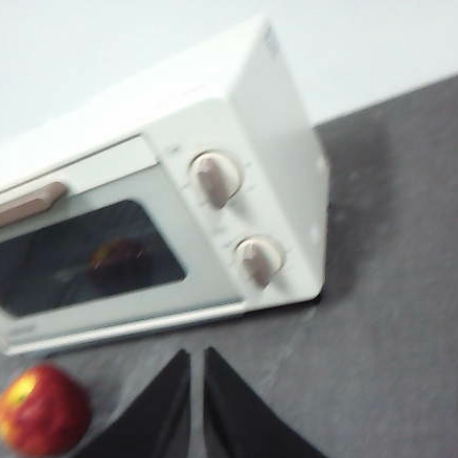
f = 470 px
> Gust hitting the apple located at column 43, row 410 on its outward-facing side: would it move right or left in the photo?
right
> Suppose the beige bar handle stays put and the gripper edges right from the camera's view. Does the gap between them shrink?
no
